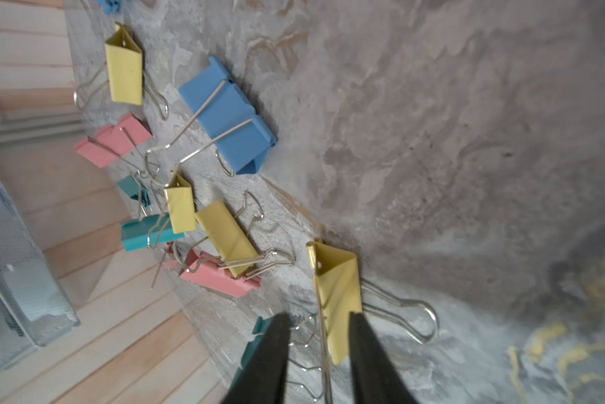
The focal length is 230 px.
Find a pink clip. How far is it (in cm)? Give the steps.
Pixel: (214, 278)
Edges: (185, 262), (256, 289)
Size in pixels = √((256 - 185)² + (289 - 262)²) = 76 px
Physical size ≈ 5.2 cm
Depth = focal length × physical size / size in pixels = 230 × 5.2 / 76 = 15.7 cm
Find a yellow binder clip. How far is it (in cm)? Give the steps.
Pixel: (179, 191)
Edges: (175, 175), (185, 231)
Size in pixels = √((185 - 175)² + (231 - 175)²) = 57 px
Physical size ≈ 4.9 cm
Depth = focal length × physical size / size in pixels = 230 × 4.9 / 57 = 19.8 cm
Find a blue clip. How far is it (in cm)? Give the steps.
Pixel: (244, 146)
Edges: (207, 133), (249, 102)
Size in pixels = √((249 - 207)² + (133 - 102)²) = 52 px
Physical size ≈ 2.5 cm
Depth = focal length × physical size / size in pixels = 230 × 2.5 / 52 = 11.1 cm
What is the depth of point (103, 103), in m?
0.296
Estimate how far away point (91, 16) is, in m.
0.213
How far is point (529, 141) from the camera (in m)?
0.056
